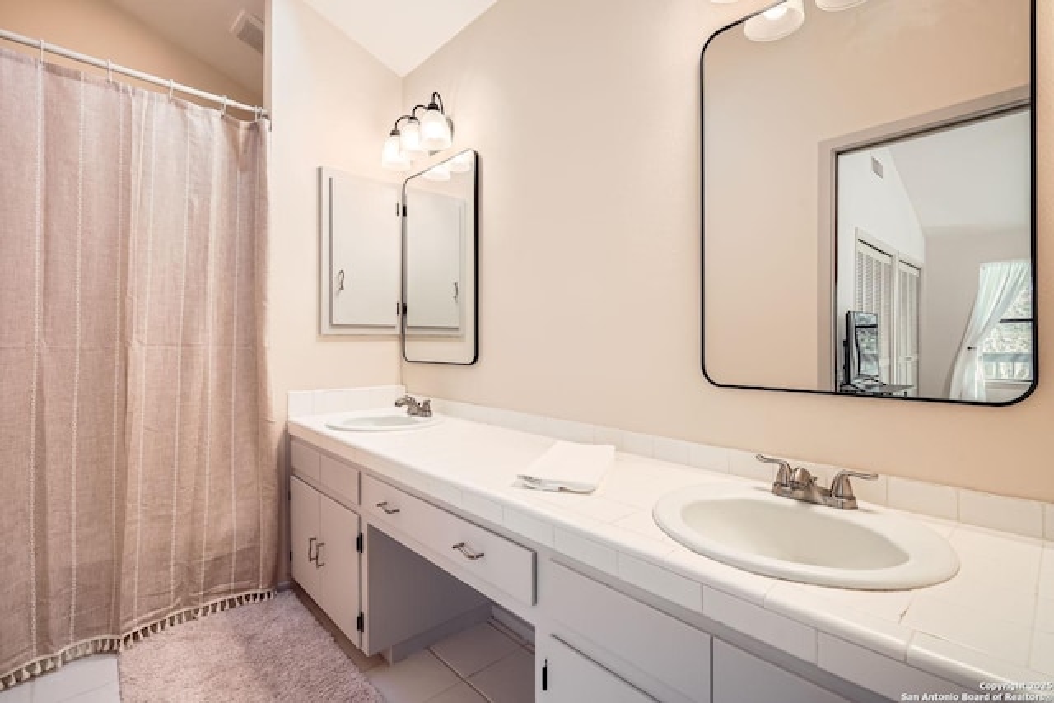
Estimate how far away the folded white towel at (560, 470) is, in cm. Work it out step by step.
Edge pixels: (519, 473), (603, 481)
Actual size ~ 20.6 cm
Size in pixels = sqrt((603 - 519)**2 + (481 - 473)**2) = 84 px
Focal length ~ 480 px
Depth = focal length * actual size / size in pixels = 480 * 20.6 / 84 = 117.7 cm
